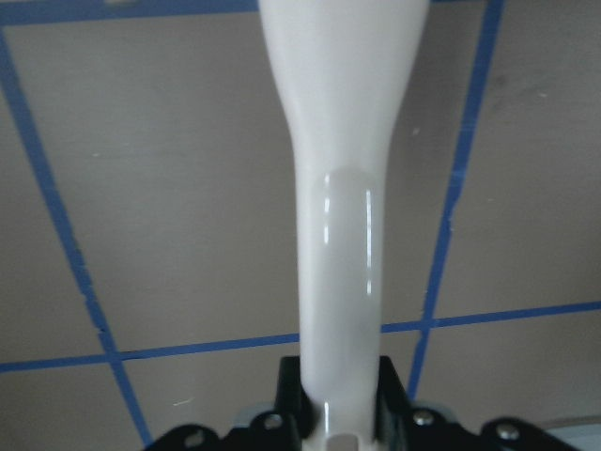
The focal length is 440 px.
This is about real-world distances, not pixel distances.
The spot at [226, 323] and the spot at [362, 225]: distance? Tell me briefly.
~22.6 cm
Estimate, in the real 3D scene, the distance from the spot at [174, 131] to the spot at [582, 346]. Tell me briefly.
39.4 cm
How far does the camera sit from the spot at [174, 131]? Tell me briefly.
I'd estimate 24.0 cm.
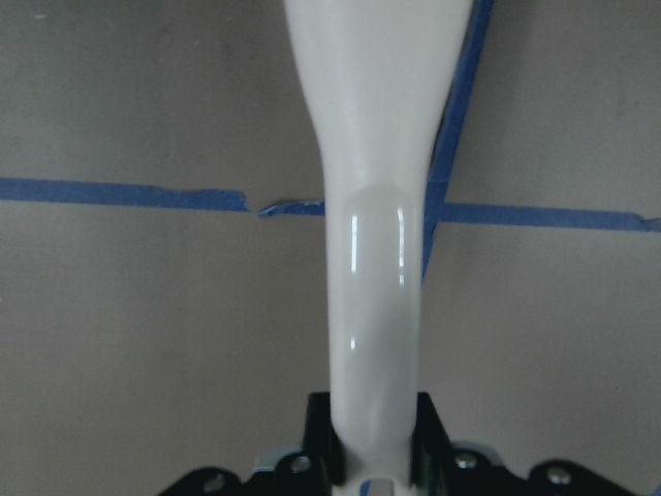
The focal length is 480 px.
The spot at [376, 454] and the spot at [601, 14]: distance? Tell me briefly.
~17.8 cm
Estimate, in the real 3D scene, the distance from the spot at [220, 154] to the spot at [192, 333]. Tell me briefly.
9.7 cm
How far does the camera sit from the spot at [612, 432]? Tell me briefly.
I'd estimate 32.0 cm.
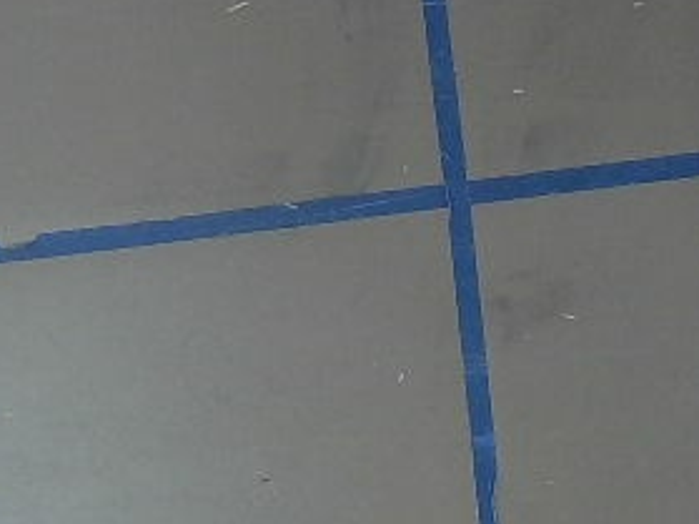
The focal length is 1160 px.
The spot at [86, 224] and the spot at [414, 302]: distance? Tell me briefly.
~13.8 cm
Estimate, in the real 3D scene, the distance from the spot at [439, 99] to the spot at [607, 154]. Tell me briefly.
7.2 cm
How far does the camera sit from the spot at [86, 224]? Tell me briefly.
I'd estimate 47.7 cm.
